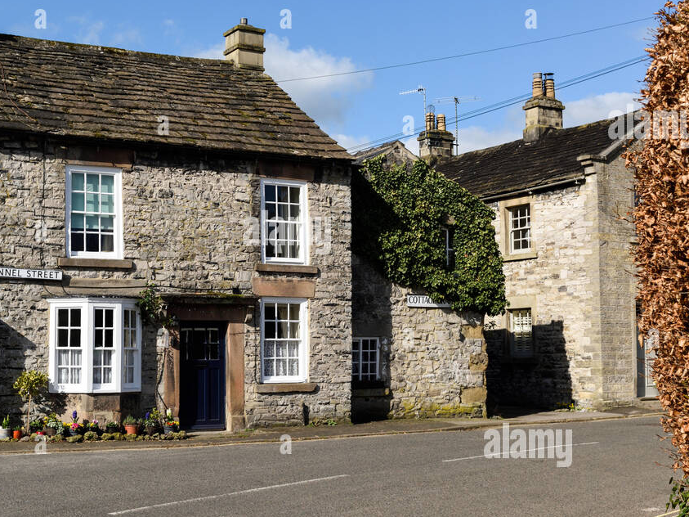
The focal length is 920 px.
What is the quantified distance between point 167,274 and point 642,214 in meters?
14.1

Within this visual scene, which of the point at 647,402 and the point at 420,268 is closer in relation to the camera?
the point at 420,268

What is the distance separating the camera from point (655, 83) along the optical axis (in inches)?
257

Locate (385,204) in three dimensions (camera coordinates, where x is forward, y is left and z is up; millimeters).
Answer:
(22940, -1006, 1328)

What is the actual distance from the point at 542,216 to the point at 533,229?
523mm

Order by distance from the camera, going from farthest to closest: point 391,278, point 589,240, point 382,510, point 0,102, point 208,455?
point 589,240 → point 391,278 → point 0,102 → point 208,455 → point 382,510

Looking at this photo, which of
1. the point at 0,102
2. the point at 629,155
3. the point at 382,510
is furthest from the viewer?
the point at 0,102

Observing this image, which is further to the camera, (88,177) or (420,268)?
(420,268)

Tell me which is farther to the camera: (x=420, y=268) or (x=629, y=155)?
(x=420, y=268)

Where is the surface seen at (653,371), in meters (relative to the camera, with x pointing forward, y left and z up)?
(6.68, -2.19, -0.81)

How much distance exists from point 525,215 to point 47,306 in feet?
53.8

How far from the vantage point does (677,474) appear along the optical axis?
12157 millimetres

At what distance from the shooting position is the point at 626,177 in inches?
1091

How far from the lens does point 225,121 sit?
2124cm

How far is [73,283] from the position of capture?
728 inches

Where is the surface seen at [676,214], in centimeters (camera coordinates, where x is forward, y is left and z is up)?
(607, -213, 28)

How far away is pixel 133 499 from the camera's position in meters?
10.6

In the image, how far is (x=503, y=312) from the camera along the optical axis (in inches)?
1040

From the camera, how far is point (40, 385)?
17707 millimetres

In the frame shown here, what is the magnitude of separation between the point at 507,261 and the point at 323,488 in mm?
19090

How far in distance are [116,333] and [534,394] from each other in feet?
47.8

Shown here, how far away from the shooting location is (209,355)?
65.9ft

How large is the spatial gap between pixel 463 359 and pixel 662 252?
17.5 m
